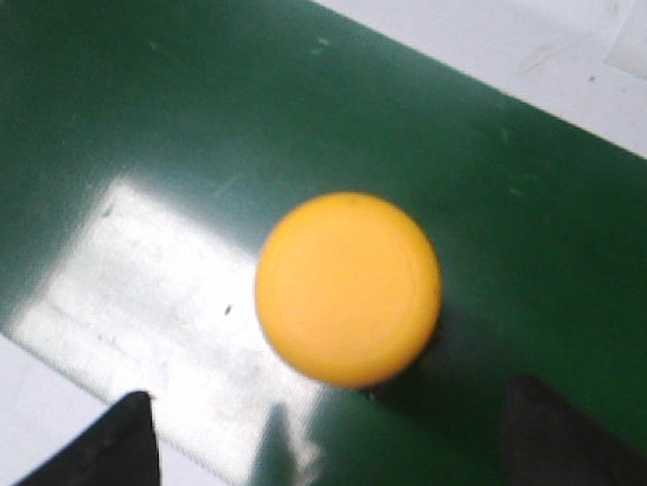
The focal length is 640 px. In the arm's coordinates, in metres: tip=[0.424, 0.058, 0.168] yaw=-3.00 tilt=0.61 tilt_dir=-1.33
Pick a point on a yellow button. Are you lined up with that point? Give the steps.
Yellow button: at (348, 272)
Spot straight below the gripper: (357, 427)
Error right in the image: about 0.002 m
Error up in the image: about 0.030 m
Image right, in the arm's axes = (cos(yaw), sin(yaw)) = (cos(-3.00), sin(-3.00)) = (-0.990, -0.141)
Image up, in the arm's axes = (-sin(yaw), cos(yaw)) = (0.141, -0.990)
Move = error right * image right + error up * image up = 0.002 * (-0.990, -0.141) + 0.030 * (0.141, -0.990) = (0.002, -0.030) m
Target = tip + move = (0.424, 0.058) + (0.002, -0.030) = (0.426, 0.028) m
Length of the move = sqrt(0.002^2 + (-0.030)^2) = 0.030 m
Lined up (within 0.02 m)? 0.030 >= 0.02, so no
